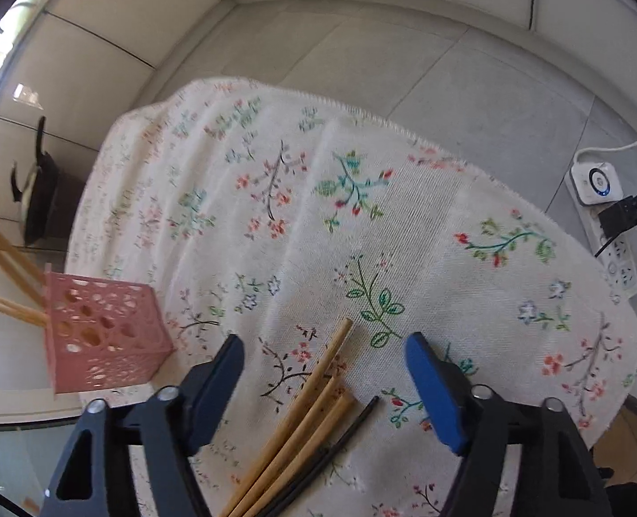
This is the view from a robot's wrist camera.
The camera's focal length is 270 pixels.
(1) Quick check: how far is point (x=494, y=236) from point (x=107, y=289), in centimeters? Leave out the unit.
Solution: 25.4
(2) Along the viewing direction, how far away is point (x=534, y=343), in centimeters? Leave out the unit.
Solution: 8.8
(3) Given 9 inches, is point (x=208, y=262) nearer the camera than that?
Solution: yes
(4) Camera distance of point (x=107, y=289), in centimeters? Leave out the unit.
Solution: 16.6
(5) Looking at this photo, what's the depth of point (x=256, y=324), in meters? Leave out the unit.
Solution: 0.152
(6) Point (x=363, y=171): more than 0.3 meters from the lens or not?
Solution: no
